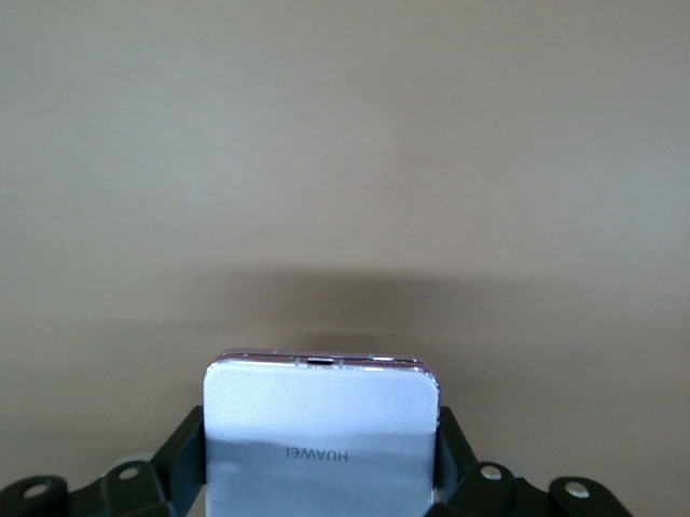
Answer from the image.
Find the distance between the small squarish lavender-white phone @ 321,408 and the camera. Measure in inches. I'd say 5.1 inches.
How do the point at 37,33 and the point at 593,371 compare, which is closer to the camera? The point at 37,33 sits closer.
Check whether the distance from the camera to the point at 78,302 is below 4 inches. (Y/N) N
